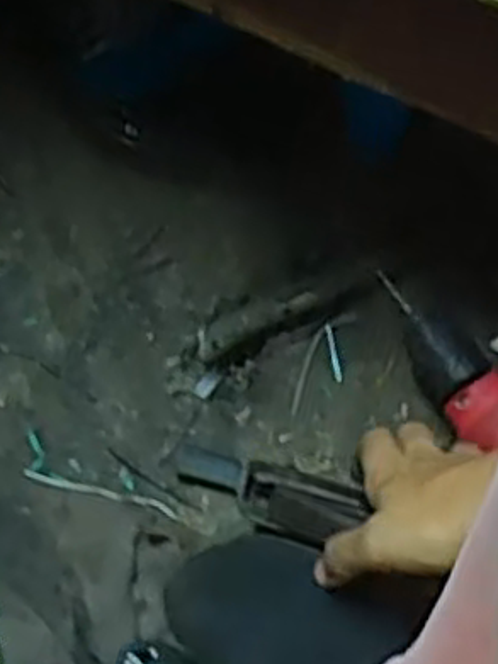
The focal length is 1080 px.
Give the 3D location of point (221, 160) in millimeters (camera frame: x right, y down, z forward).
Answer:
(-19, -118, 735)

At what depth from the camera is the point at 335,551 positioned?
519 mm

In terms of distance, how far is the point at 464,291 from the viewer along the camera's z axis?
0.716m

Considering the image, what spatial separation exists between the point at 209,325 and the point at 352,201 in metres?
0.130

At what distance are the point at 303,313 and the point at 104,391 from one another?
5.34 inches

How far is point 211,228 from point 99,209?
0.078 metres

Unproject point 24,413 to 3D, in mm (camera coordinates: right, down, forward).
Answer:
(-140, 50, 680)

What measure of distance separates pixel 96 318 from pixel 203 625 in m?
0.256

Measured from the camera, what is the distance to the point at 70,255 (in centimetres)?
72.2

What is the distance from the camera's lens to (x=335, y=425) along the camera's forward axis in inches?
26.87

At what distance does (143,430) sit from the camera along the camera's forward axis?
0.674 meters

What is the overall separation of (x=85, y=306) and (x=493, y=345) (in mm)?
265

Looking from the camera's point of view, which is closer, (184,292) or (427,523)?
(427,523)

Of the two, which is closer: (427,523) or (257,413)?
(427,523)

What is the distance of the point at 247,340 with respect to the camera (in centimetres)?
69.3

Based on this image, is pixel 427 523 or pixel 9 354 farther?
pixel 9 354

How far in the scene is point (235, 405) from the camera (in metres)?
0.687

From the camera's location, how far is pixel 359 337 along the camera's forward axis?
0.700m

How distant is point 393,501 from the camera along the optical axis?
0.504 metres

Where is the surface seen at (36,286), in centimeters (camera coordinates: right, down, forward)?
(-14.1, -3.1, 71.4)

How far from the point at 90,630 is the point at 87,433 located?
0.123 metres
